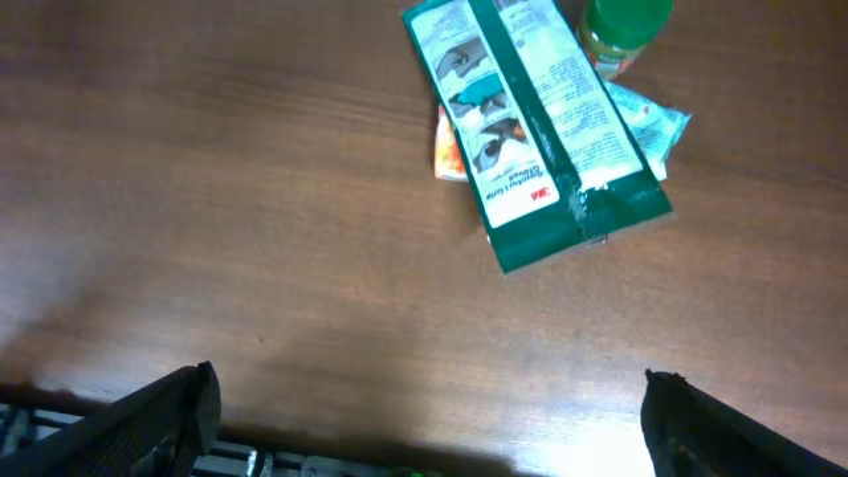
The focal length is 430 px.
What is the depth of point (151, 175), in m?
0.437
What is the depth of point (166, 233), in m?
0.428
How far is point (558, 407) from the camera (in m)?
0.397
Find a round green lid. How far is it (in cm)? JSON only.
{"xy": [626, 21], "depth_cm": 35.9}
